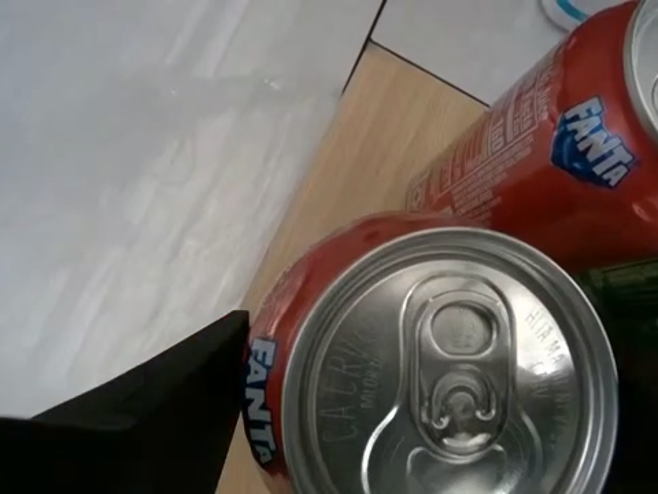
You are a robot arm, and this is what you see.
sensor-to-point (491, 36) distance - 300 mm.
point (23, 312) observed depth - 200 mm.
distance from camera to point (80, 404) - 63 mm.
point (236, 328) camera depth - 94 mm.
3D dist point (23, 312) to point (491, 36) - 318 mm.
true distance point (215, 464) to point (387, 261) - 51 mm.
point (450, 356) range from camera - 72 mm.
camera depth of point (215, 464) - 84 mm.
